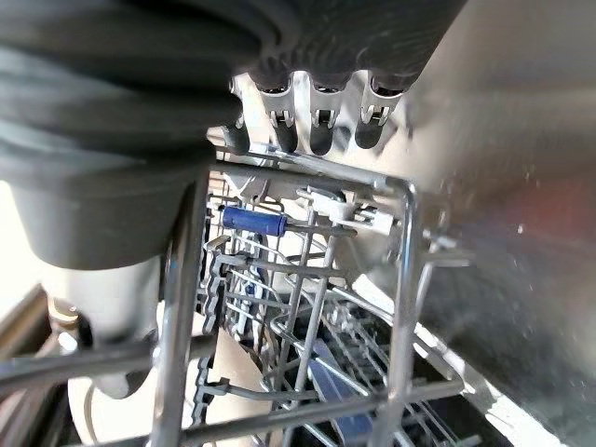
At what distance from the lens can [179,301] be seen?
72 millimetres

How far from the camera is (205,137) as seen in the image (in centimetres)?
6.7

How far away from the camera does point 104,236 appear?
6.4cm

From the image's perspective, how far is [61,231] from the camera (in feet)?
0.200

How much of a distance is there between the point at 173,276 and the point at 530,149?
6.13 inches

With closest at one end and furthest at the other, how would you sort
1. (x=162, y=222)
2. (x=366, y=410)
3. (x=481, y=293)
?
(x=162, y=222) < (x=366, y=410) < (x=481, y=293)

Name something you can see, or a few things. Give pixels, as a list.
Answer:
- blue-capped tine [252, 222]

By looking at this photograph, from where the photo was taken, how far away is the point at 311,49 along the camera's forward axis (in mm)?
70

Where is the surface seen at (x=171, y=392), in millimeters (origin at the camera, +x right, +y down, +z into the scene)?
(-29, 41, 77)

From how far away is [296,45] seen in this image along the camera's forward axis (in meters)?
0.067

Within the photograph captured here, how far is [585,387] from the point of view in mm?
121

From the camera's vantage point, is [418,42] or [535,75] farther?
[535,75]

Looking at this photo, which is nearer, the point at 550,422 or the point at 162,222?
the point at 162,222

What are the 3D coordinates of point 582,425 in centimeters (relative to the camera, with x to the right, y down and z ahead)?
(12.8, 8.1, 12.3)

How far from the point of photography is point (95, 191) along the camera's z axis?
0.180 ft

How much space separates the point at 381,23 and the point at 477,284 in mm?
145

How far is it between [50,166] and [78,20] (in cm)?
2.4

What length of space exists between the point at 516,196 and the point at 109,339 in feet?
0.568
